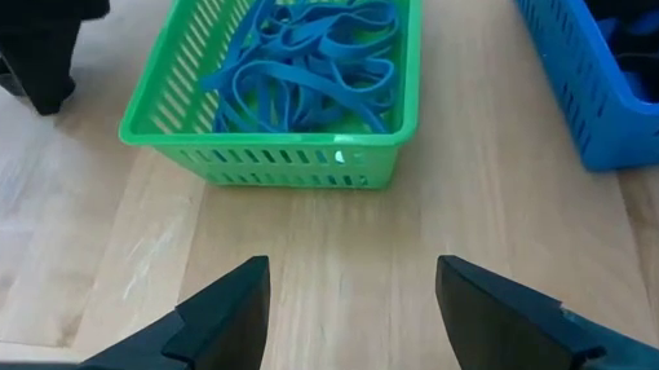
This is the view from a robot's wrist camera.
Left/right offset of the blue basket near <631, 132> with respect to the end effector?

right by 9.5 centimeters

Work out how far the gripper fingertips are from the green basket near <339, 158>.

6.3 centimeters

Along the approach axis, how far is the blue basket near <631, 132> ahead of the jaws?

4.2 centimeters

